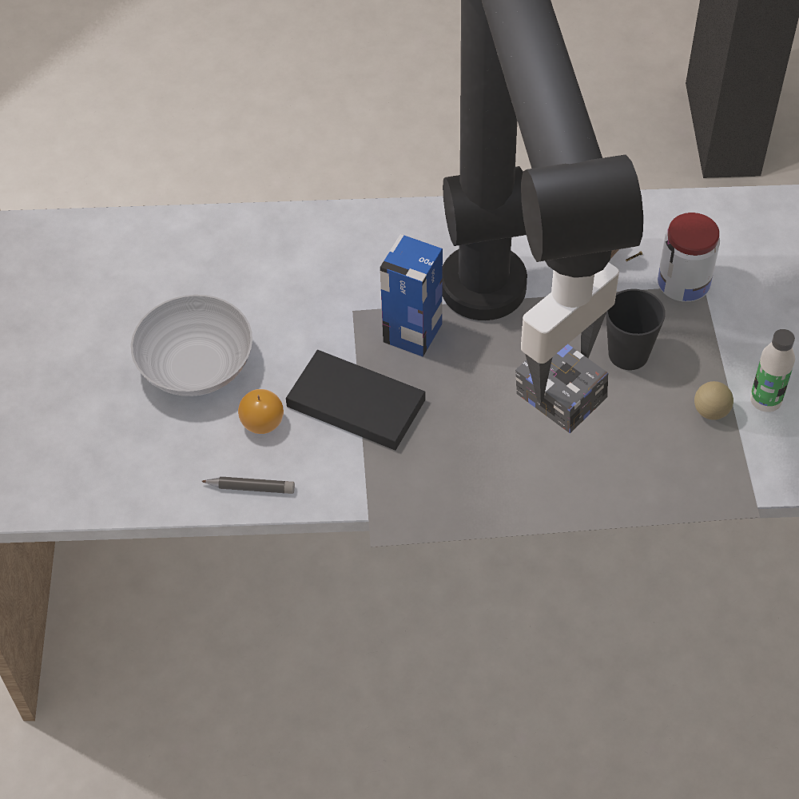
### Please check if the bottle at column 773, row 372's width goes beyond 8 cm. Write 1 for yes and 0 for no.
0

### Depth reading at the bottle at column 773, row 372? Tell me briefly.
The bottle at column 773, row 372 is at a depth of 229 cm.

